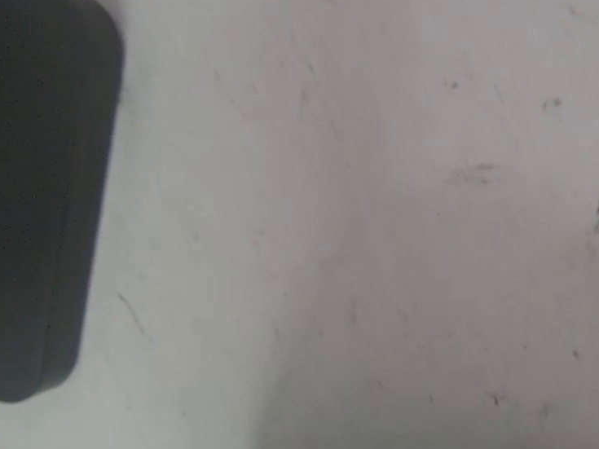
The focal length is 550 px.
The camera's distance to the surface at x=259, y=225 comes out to 10 centimeters.
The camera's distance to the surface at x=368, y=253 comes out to 9 centimeters.
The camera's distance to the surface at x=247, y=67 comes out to 10 centimeters.
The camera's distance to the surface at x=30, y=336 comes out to 11 centimeters.
